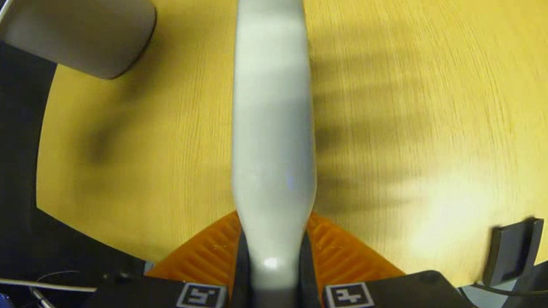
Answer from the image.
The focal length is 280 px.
farther from lens, the point at (214,91) or the point at (355,52):
the point at (214,91)
the point at (368,27) range from camera:
248 mm
the point at (88,185) z-depth:
406 mm
depth to the point at (338,185):
250 mm
